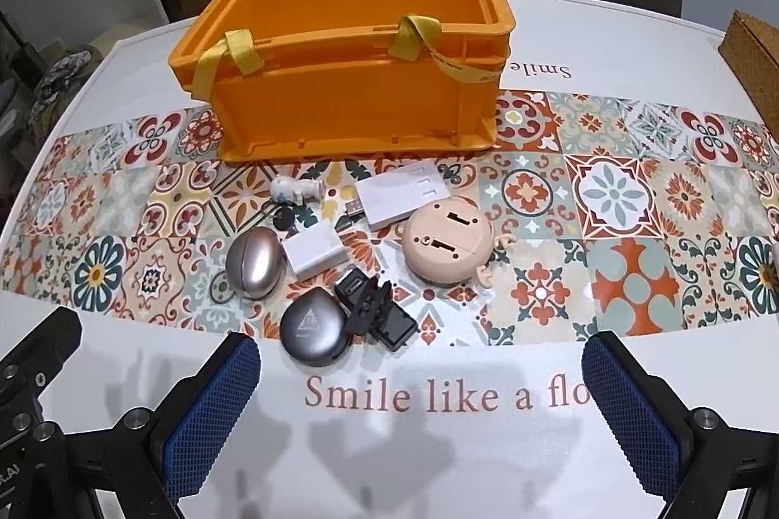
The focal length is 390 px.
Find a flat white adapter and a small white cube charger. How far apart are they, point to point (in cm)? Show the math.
Flat white adapter: pixel (405, 195), depth ≈ 34.0 cm
Small white cube charger: pixel (314, 254), depth ≈ 30.6 cm
Offset in the image plane ≈ 8.8 cm
Depth offset = 34.0 − 30.6 = 3.4 cm
Distance = √(offset in the image plane² + depth offset²) = √(8.8² + 3.4²) = 9.4 cm
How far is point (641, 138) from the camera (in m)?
0.40
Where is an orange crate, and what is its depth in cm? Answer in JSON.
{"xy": [351, 100], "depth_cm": 32.6}
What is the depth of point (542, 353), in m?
0.28
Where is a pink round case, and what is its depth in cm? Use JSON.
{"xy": [447, 245], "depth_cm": 29.2}
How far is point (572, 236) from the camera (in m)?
0.33
